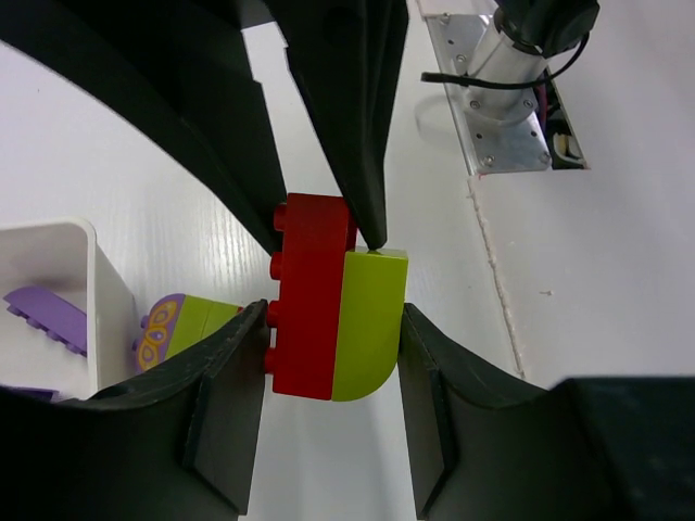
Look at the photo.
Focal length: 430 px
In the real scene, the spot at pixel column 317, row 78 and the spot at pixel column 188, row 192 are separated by 0.29 metres, point to point.
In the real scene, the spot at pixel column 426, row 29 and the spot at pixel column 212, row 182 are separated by 0.43 metres, point to point.
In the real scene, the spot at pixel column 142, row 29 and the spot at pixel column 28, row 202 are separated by 0.32 metres, point to point.
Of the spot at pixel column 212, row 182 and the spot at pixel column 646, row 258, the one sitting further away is the spot at pixel column 646, row 258.
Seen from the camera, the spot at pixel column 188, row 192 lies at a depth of 0.36 metres.
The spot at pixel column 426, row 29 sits 0.47 metres from the camera.
